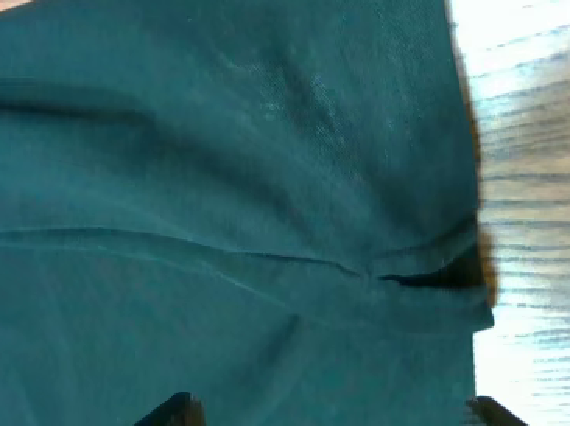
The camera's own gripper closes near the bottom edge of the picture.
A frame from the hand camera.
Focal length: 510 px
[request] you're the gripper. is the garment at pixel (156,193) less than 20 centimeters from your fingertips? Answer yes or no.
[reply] Yes
